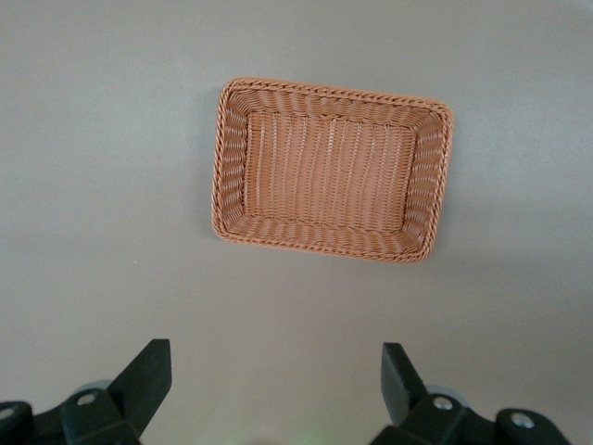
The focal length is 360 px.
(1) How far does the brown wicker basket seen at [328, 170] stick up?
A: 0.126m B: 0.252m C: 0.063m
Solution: C: 0.063m
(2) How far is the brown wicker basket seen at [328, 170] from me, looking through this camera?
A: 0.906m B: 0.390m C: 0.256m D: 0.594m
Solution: D: 0.594m
